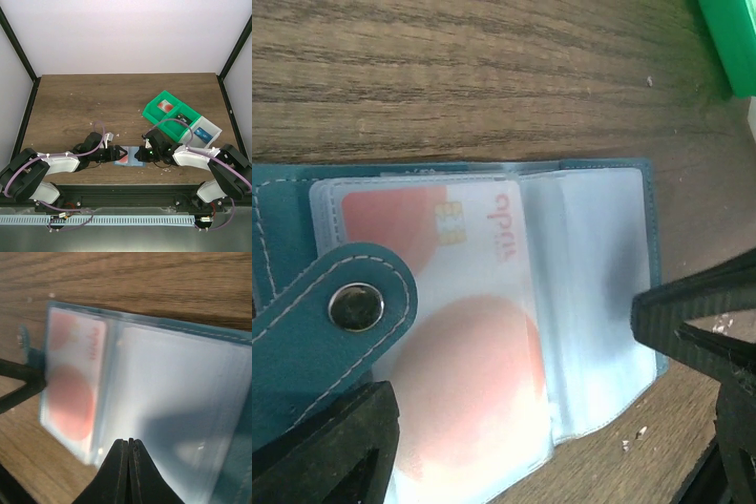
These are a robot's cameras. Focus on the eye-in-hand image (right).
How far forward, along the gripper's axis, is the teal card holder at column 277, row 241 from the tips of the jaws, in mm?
Roughly 9 millimetres.
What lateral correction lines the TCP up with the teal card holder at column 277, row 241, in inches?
Roughly 2.4 inches to the left.
